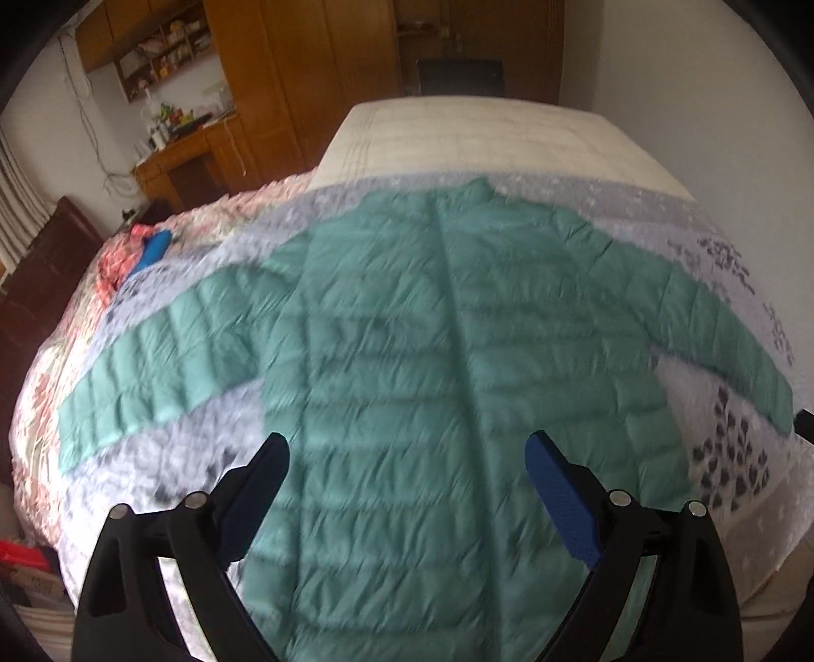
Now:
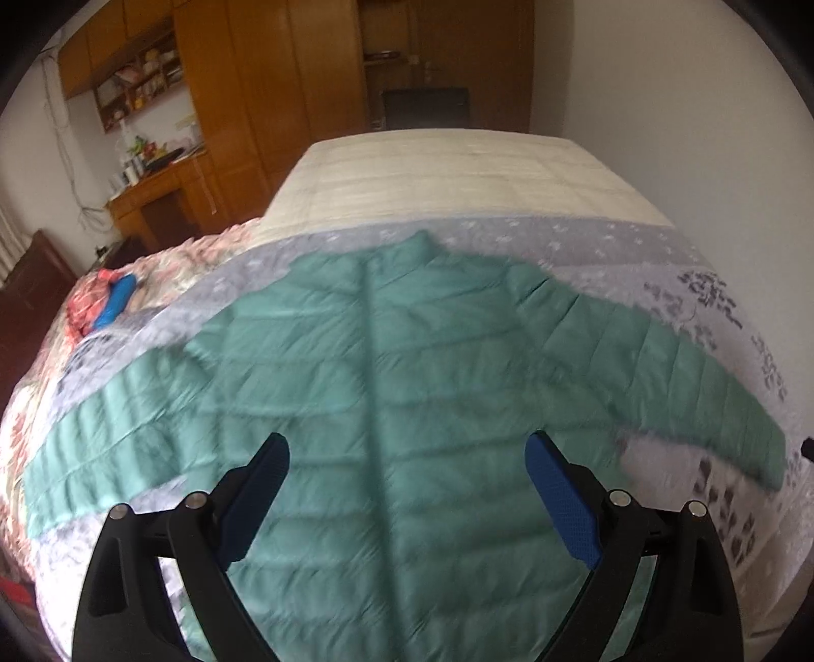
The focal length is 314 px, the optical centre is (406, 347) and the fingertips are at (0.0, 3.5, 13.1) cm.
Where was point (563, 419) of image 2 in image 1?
[608, 328]
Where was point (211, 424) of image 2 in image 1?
[296, 324]
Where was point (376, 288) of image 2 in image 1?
[445, 219]
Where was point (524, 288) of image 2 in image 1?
[569, 229]
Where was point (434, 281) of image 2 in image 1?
[494, 216]
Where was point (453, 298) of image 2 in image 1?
[511, 230]
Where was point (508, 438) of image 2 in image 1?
[567, 335]
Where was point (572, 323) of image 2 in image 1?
[609, 259]
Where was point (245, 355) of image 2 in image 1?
[327, 268]
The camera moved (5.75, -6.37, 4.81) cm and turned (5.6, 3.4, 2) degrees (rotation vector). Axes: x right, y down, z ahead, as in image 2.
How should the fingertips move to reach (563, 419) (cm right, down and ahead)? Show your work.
Same point in image 1: (608, 328)
Lens distortion: too large to triangulate
Depth ≈ 25.2 cm
Right of the camera ≈ 14.2 cm
Down from the camera ≈ 6.5 cm
From the fingertips = (right, down, depth) − fingertips = (14.2, 6.5, 25.2) − (0.0, 3.5, 13.1) = (14.2, 3.0, 12.1) cm
Between the fingers? no
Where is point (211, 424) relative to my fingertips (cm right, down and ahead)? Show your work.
Same point in image 1: (296, 324)
Lens distortion: too large to triangulate
Depth ≈ 25.8 cm
Right of the camera ≈ -19.1 cm
Down from the camera ≈ 7.6 cm
From the fingertips = (right, down, depth) − fingertips = (-19.1, 7.6, 25.8) − (0.0, 3.5, 13.1) = (-19.1, 4.1, 12.7) cm
Between the fingers? no
